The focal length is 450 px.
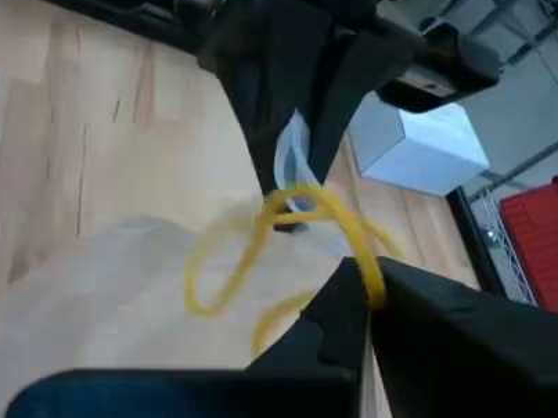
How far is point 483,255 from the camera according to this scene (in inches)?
21.94

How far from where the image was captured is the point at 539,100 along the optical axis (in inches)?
153.21

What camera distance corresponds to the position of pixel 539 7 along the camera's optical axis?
3.74 meters

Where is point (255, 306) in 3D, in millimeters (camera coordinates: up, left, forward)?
(-77, 18, 358)

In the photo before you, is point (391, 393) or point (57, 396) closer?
point (57, 396)

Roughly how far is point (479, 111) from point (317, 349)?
10.780ft

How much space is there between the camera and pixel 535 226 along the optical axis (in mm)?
1342

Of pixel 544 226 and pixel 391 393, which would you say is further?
pixel 544 226

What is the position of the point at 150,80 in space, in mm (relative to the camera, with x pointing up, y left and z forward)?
(117, 116, 417)

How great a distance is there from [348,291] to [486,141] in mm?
3025

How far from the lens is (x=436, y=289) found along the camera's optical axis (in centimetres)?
7.6

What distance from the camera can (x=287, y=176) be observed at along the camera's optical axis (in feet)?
0.53

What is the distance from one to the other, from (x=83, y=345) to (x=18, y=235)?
80mm

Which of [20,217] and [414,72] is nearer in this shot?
[414,72]

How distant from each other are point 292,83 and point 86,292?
0.21m

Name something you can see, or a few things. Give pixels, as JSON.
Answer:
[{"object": "yellow rubber band", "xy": [255, 247]}]

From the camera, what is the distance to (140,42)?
0.44m

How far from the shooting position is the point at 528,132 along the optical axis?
3309mm
